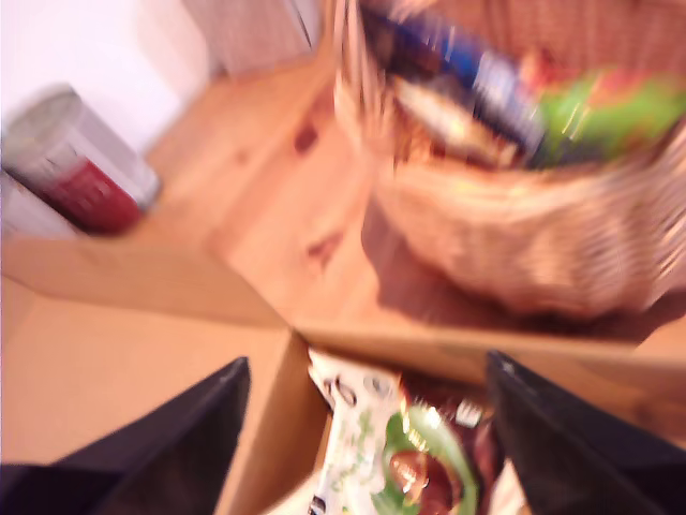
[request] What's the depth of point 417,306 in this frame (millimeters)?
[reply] 319
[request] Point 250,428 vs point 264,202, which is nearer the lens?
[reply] point 250,428
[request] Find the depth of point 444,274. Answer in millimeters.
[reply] 318
